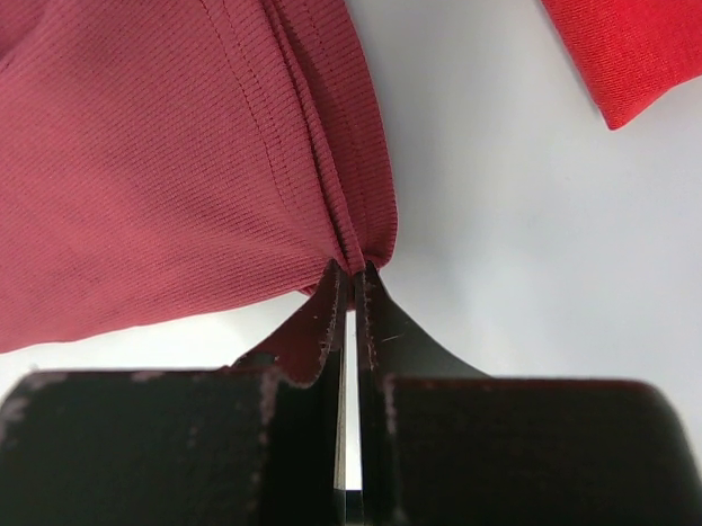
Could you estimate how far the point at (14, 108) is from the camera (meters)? about 0.152 m
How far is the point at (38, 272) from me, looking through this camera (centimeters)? about 19.9 cm
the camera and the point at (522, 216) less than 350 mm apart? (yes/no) yes
